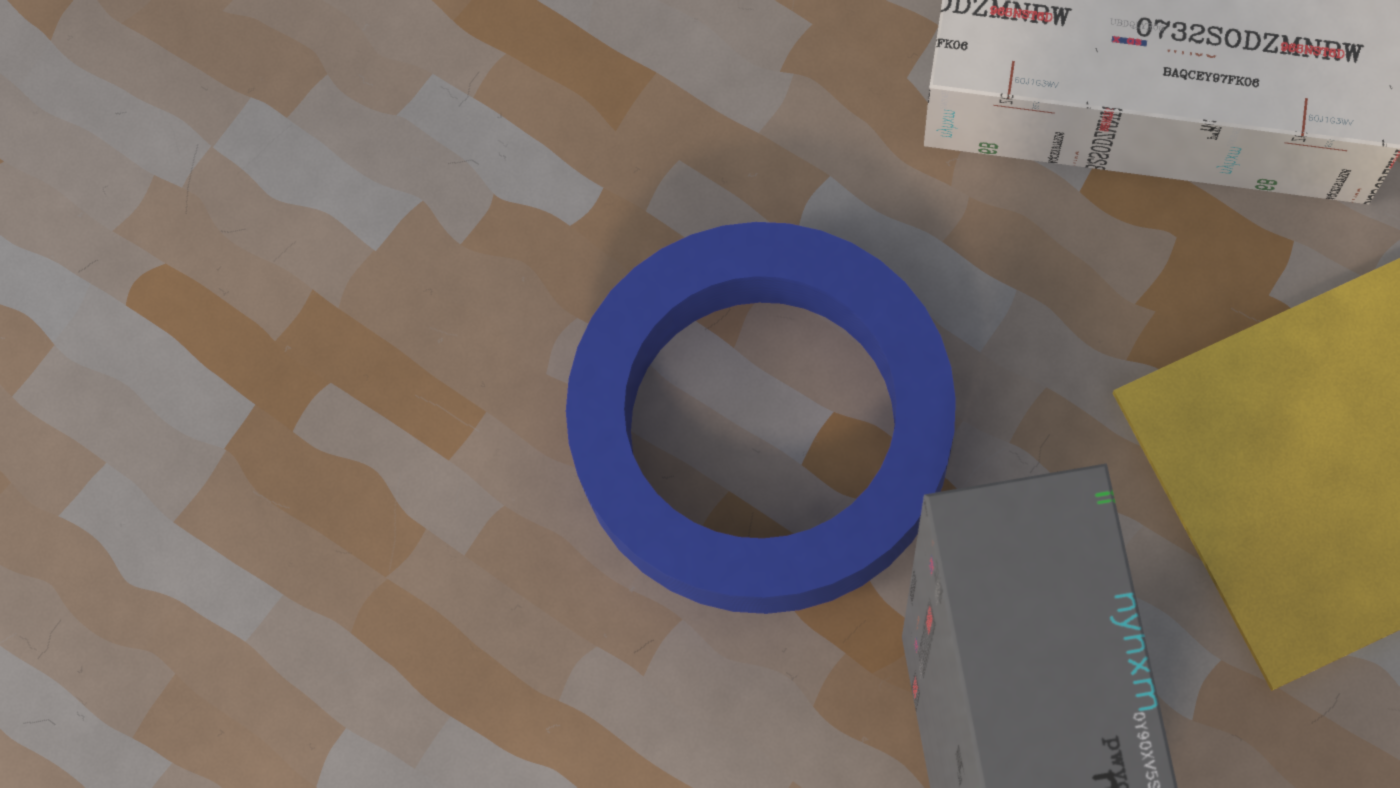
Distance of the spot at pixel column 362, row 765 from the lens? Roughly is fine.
around 67 cm

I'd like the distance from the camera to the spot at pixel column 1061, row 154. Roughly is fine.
around 70 cm

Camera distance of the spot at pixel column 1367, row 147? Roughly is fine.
around 66 cm

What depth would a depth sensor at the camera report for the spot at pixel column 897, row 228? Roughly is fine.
around 71 cm

